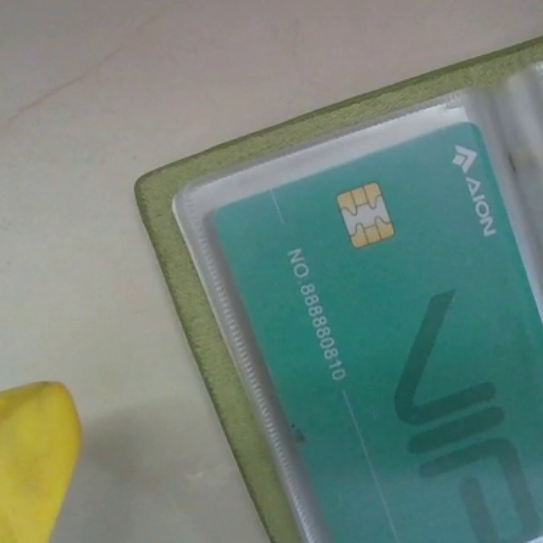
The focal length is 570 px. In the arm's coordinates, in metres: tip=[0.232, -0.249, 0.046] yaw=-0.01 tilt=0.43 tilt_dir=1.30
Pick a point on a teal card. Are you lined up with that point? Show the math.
Teal card: pixel (375, 268)
Going straight down, the gripper lands at: (346, 369)
Offset right in the image ~ 0.006 m
Offset up in the image ~ 0.020 m
Image right, in the arm's axes = (cos(yaw), sin(yaw)) = (cos(-0.01), sin(-0.01)) = (1.000, -0.010)
Image up, in the arm's axes = (-sin(yaw), cos(yaw)) = (0.010, 1.000)
Move = offset right * image right + offset up * image up = 0.006 * (1.000, -0.010) + 0.020 * (0.010, 1.000) = (0.006, 0.020) m
New position = tip + move = (0.232, -0.249) + (0.006, 0.020) = (0.238, -0.229) m
Length of the move = sqrt(0.006**2 + 0.020**2) = 0.021 m
Lined up (within 0.02 m)? 0.021 >= 0.02, so no
